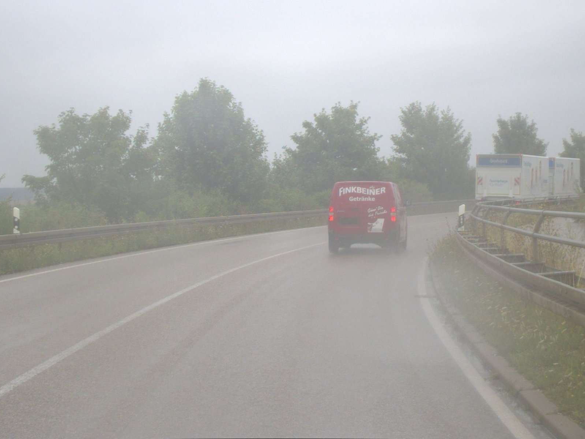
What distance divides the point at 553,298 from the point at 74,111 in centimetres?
3467

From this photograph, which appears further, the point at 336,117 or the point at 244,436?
the point at 336,117

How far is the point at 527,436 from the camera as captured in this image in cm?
795

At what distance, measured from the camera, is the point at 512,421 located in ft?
28.2

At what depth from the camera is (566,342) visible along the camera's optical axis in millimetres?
10131

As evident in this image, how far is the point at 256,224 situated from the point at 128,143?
8.35 meters

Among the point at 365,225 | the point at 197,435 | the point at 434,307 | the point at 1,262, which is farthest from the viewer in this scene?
the point at 365,225

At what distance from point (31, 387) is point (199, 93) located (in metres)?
48.2

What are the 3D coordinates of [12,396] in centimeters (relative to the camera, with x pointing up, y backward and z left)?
(-132, -940, 211)

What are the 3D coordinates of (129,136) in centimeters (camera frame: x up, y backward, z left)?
(288, -4375, 572)

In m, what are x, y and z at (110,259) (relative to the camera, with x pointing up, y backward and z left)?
(-0.92, -28.84, 4.19)

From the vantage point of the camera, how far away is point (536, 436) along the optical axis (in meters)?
7.98

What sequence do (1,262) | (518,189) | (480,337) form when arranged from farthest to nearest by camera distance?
1. (518,189)
2. (1,262)
3. (480,337)

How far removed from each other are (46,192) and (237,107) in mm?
14110

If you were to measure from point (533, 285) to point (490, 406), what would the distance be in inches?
165

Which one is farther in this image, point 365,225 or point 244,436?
point 365,225

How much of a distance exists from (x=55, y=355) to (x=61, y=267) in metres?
14.2

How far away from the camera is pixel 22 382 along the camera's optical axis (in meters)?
10.1

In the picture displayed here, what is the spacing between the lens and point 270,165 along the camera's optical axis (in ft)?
187

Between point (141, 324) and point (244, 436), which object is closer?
point (244, 436)

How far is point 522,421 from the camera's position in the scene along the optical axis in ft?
28.0

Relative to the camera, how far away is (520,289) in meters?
13.7

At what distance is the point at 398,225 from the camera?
31882 millimetres
